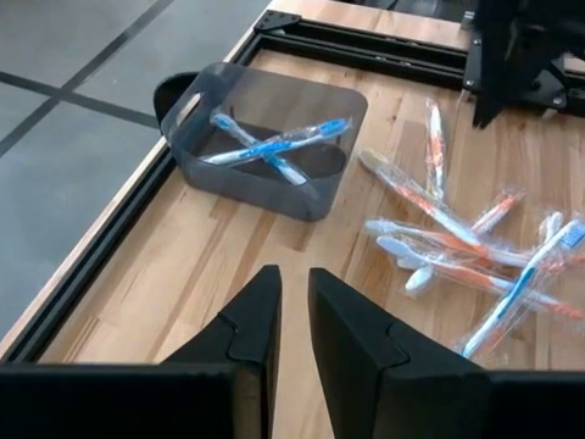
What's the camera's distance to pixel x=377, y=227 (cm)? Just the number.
41.1

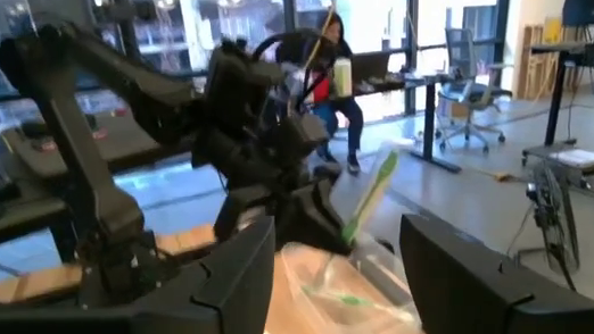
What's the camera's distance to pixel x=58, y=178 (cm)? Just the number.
83.5

